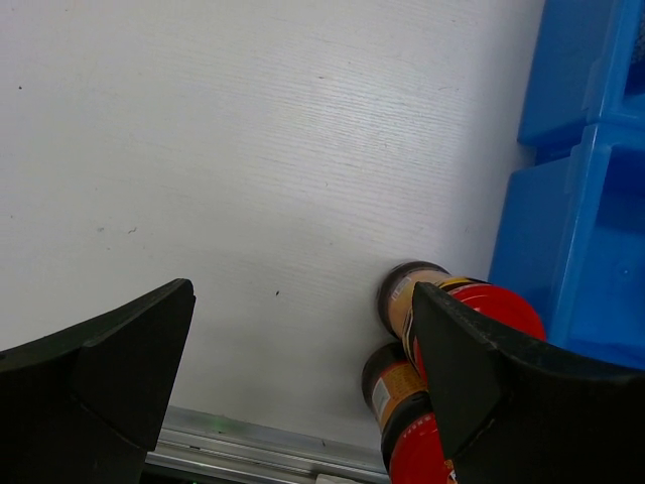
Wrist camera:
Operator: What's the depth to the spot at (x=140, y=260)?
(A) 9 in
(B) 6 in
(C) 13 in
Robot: C
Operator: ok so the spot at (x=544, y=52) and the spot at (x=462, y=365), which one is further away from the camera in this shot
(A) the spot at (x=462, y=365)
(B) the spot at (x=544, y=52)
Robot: B
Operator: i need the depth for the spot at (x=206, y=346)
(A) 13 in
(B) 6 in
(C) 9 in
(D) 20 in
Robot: A
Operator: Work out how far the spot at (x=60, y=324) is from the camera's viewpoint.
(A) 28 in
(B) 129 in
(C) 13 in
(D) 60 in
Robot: C
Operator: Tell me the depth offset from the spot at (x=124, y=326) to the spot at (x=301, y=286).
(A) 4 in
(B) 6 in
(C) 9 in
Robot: C
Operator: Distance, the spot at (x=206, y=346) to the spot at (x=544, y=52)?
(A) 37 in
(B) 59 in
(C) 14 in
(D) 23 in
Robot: C
